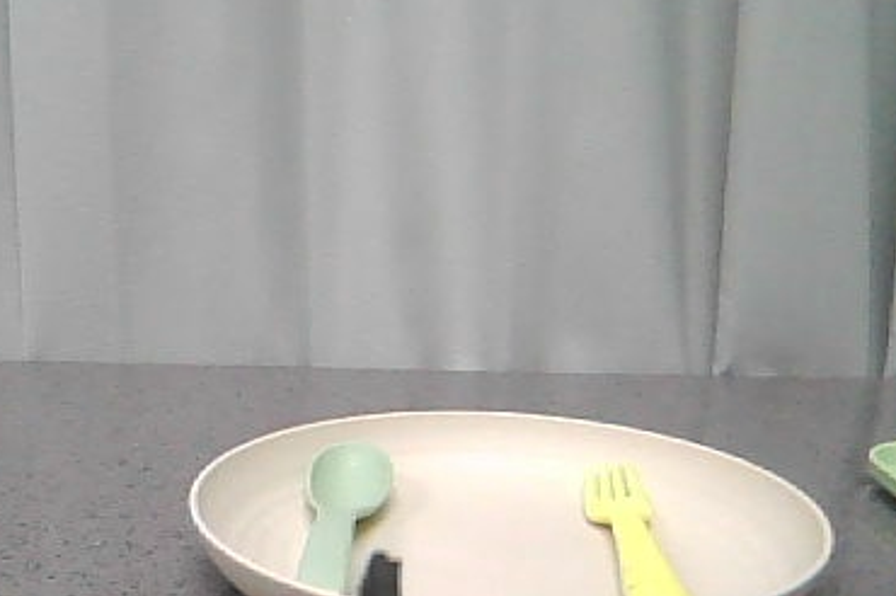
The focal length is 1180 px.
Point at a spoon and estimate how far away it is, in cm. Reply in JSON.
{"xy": [347, 485], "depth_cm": 48.4}
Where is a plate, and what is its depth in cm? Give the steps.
Location: (509, 582)
Edge pixels: (204, 545), (831, 545)
Size in pixels = 831 − 204 = 627 px
True size ≈ 20.8 cm
Depth = focal length × true size ÷ size in pixels = 1180 × 20.8 ÷ 627 = 39.1 cm
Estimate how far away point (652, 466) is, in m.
0.508
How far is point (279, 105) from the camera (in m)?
0.730
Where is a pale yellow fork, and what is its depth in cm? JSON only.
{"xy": [618, 502], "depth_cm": 49.0}
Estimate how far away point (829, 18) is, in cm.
70.7
